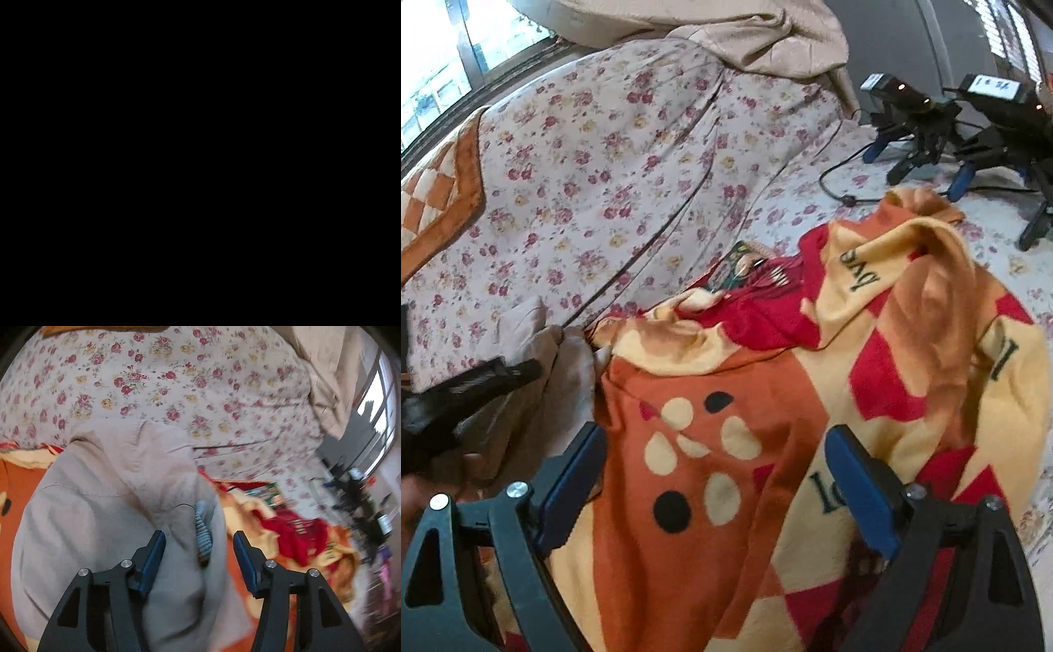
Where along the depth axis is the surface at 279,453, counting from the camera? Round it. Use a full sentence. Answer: Relative to the camera, the surface at 279,453 sits at a depth of 42 centimeters.
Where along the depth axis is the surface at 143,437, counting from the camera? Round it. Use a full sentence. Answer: Relative to the camera, the surface at 143,437 sits at a depth of 15 centimeters.
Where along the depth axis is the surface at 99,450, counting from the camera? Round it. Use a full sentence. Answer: Relative to the camera, the surface at 99,450 sits at a depth of 14 centimeters.
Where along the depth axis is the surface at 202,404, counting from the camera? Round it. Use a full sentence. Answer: Relative to the camera, the surface at 202,404 sits at a depth of 30 centimeters.
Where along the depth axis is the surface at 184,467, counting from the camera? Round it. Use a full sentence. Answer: Relative to the camera, the surface at 184,467 sits at a depth of 15 centimeters.
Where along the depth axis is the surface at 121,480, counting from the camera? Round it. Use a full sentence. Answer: Relative to the camera, the surface at 121,480 sits at a depth of 14 centimeters.
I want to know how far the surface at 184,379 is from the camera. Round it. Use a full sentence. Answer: The distance from the camera to the surface at 184,379 is 28 centimeters.
